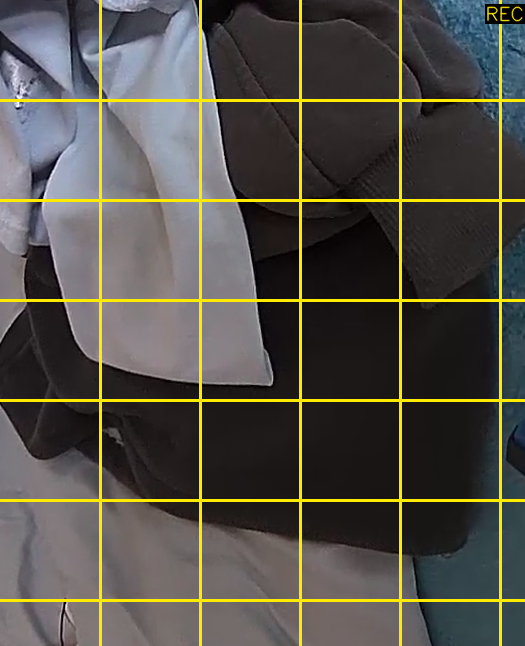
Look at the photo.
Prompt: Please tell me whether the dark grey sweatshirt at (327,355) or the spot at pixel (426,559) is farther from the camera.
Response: the spot at pixel (426,559)

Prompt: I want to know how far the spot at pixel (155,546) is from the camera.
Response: roughly 35.5 centimeters

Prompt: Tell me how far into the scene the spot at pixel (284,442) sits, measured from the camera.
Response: roughly 30.9 centimeters

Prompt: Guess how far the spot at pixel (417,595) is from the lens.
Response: roughly 32.5 centimeters

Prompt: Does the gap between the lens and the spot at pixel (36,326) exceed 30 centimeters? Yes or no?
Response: yes

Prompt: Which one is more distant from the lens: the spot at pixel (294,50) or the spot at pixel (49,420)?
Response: the spot at pixel (49,420)

